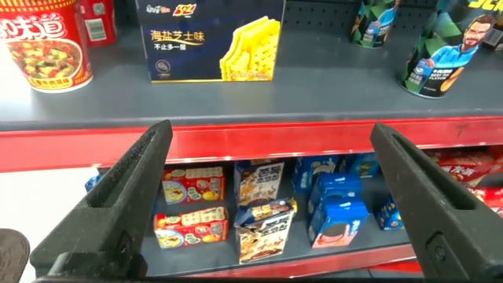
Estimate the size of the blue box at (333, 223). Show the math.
Actual size ≈ 11.2 cm
Edge pixels: (310, 223), (361, 223)
Size in the image = 361 - 310 = 51 px
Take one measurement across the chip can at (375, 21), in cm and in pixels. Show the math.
Actual size ≈ 6.2 cm
Edge pixels: (358, 15), (391, 27)
Size in the image = √((391 - 358)² + (27 - 15)²) = 35 px
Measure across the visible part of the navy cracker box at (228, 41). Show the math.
Actual size ≈ 15.4 cm
Edge pixels: (144, 41), (278, 41)
Size in the image = 278 - 144 = 134 px
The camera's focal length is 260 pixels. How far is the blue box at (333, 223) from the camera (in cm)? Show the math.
Distance from the camera = focal length · actual size / size in the image = 260 · 11.2 / 51 = 57.1 cm
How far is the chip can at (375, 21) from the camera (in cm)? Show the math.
Distance from the camera = focal length · actual size / size in the image = 260 · 6.2 / 35 = 46.1 cm
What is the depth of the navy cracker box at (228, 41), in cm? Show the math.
Distance from the camera = focal length · actual size / size in the image = 260 · 15.4 / 134 = 29.9 cm
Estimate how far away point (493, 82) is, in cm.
41.1
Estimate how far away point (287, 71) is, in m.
0.366
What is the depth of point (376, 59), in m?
0.435
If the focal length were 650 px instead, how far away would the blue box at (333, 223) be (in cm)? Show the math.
Distance from the camera = focal length · actual size / size in the image = 650 · 11.2 / 51 = 142.7 cm
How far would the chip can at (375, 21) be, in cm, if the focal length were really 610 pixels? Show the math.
Distance from the camera = focal length · actual size / size in the image = 610 · 6.2 / 35 = 108.1 cm
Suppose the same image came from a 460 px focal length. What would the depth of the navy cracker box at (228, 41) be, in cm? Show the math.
Distance from the camera = focal length · actual size / size in the image = 460 · 15.4 / 134 = 52.9 cm
